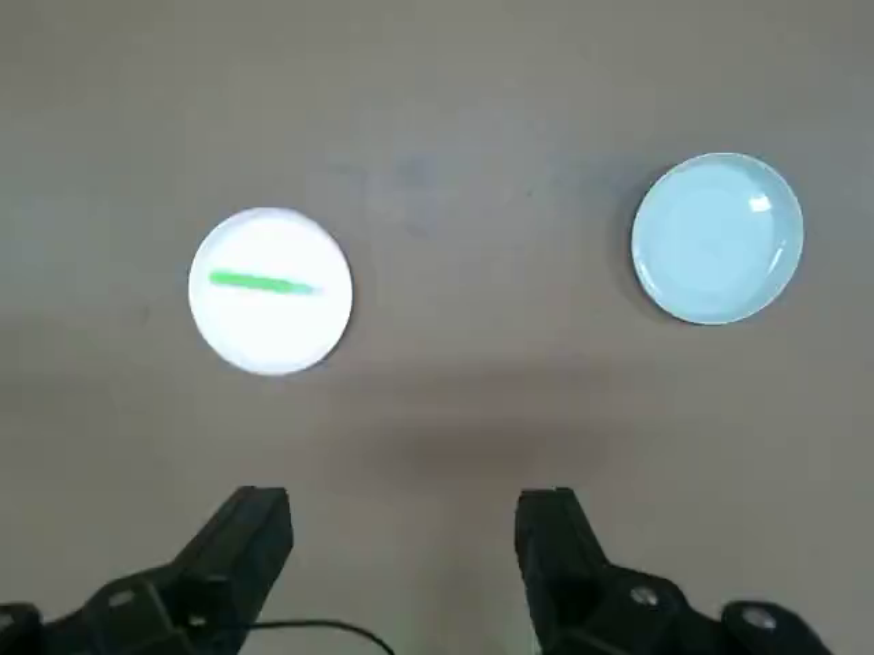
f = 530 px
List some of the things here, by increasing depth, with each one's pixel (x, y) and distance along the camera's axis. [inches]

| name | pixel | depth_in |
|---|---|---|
| light blue plate | [719, 238] | 22.9 |
| green marker | [223, 277] | 23.6 |
| white plate | [271, 289] | 23.7 |

